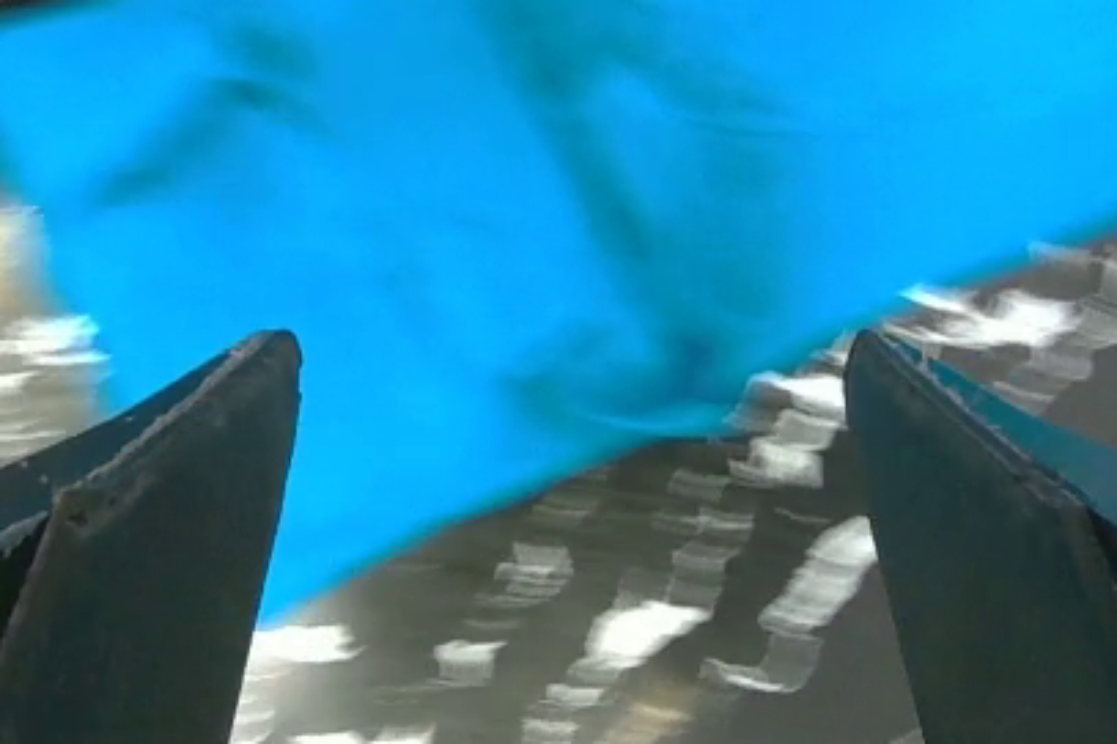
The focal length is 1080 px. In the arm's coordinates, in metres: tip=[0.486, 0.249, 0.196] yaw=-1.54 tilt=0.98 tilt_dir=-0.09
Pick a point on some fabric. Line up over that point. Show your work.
Fabric: pixel (745, 28)
Spot straight below the gripper: (485, 343)
Gap right in the picture ≈ 0.080 m
Gap up in the picture ≈ 0.095 m
Picture right, in the arm's axes = (cos(yaw), sin(yaw)) = (cos(-1.54), sin(-1.54)) = (0.031, -1.000)
Picture up, in the arm's axes = (-sin(yaw), cos(yaw)) = (1.000, 0.031)
Move = gap right * picture right + gap up * picture up = 0.080 * (0.031, -1.000) + 0.095 * (1.000, 0.031) = (0.097, -0.077) m
Target = tip + move = (0.486, 0.249) + (0.097, -0.077) = (0.583, 0.172) m
Distance to move = sqrt(0.097^2 + (-0.077)^2) = 0.124 m
Lined up already (within 0.02 m)? 0.124 >= 0.02, so no
